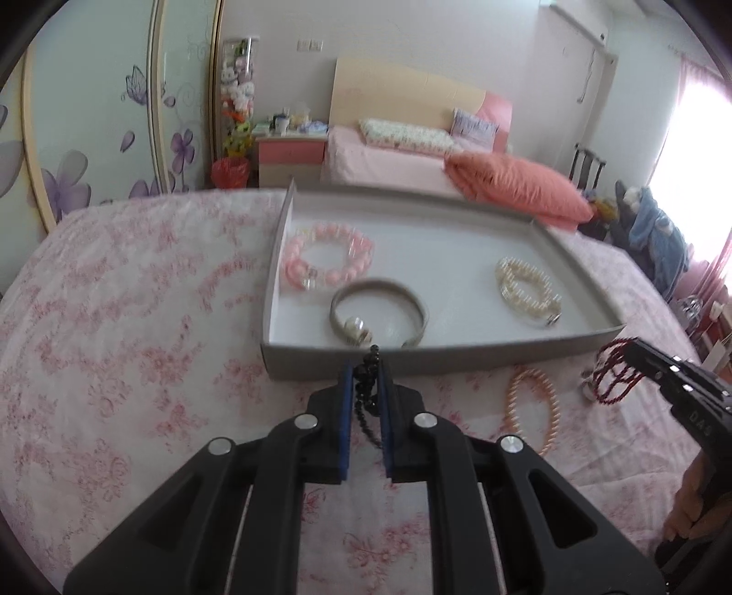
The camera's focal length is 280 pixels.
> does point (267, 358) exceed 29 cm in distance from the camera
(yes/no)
no
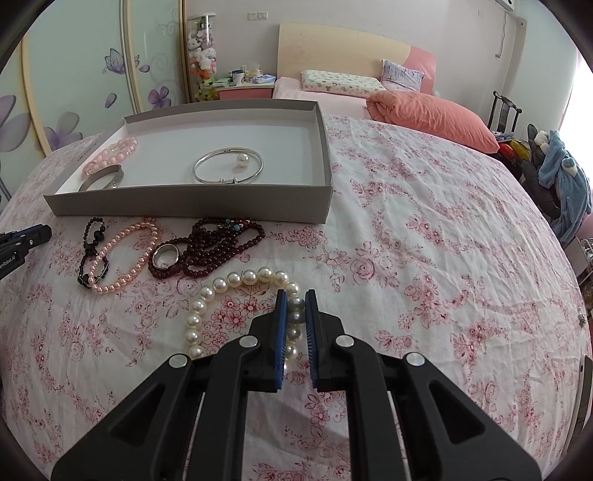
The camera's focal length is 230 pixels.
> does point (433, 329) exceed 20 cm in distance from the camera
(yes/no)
no
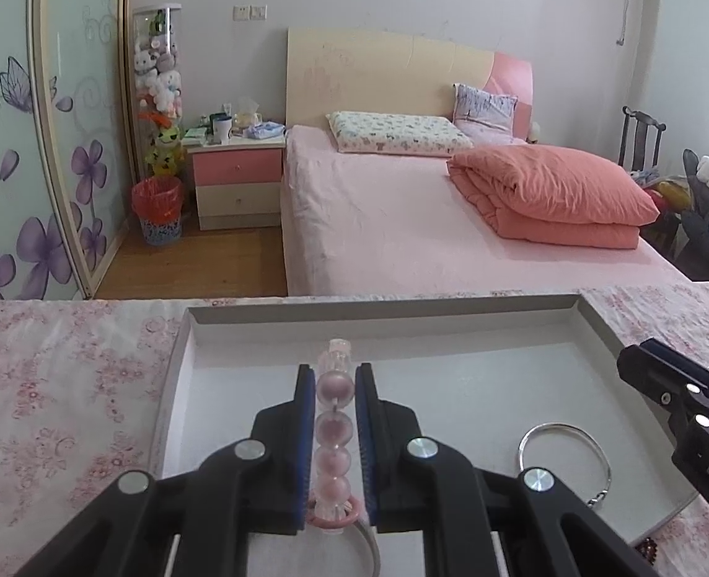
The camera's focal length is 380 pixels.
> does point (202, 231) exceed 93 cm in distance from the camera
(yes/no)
yes
